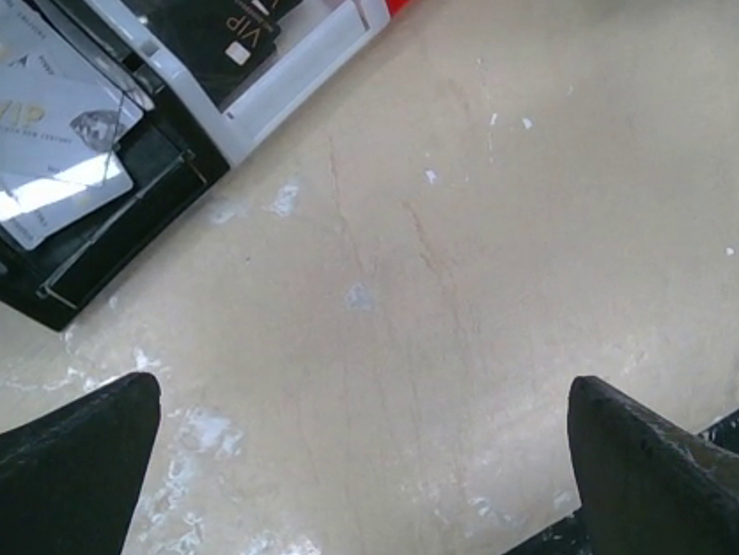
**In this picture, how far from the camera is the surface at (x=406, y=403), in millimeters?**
408 millimeters.

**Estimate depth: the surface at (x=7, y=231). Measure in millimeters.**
It's roughly 358 millimeters from the lens.

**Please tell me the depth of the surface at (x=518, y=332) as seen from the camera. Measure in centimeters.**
42.1 centimeters or so.

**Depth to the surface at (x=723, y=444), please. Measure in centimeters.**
Roughly 44.5 centimeters from the viewpoint.

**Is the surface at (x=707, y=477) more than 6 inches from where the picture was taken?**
no

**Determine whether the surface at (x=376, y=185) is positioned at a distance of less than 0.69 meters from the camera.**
yes

